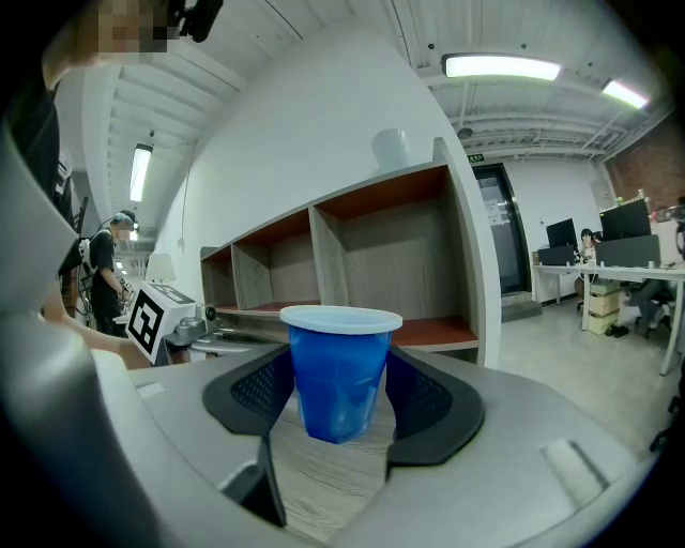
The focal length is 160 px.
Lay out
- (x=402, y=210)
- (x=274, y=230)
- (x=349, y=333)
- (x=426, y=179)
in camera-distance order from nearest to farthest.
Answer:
(x=349, y=333)
(x=426, y=179)
(x=402, y=210)
(x=274, y=230)

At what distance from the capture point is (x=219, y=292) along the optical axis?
24.70 inches

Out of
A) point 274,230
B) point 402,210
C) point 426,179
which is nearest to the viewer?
point 426,179

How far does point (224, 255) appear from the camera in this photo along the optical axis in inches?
21.36

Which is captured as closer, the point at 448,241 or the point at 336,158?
the point at 448,241

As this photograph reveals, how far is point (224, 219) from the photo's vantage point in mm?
709

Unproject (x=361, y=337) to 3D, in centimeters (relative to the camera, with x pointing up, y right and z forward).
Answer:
(-3.0, 0.8, 6.8)

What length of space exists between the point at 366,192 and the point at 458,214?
0.525 feet

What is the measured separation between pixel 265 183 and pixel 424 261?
2.036ft

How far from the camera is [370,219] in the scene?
1.260ft

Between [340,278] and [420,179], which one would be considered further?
[340,278]

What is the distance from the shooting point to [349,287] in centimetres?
39.3

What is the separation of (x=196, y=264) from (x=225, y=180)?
0.64 metres

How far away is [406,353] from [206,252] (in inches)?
32.61

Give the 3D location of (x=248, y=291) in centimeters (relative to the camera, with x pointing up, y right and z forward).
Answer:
(-6.7, -29.3, 46.1)

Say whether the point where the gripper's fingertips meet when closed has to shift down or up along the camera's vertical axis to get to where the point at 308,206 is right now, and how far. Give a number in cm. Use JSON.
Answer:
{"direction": "up", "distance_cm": 18.0}

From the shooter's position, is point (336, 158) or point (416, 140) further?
point (336, 158)

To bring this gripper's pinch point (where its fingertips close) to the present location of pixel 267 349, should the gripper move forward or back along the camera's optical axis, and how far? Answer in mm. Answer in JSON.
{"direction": "back", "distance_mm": 31}

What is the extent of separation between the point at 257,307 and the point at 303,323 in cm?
45.8

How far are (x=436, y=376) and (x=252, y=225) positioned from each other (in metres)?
0.71

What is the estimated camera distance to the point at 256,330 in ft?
1.95

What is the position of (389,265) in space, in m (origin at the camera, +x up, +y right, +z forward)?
(0.010, 0.108, 0.369)

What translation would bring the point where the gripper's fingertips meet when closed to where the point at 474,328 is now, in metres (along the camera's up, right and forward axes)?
(-0.038, 0.214, 0.097)

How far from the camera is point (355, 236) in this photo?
1.322 feet

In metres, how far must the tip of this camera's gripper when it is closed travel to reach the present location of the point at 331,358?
0.04

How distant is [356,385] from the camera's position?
7.1 cm

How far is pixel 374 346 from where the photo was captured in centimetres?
7.2
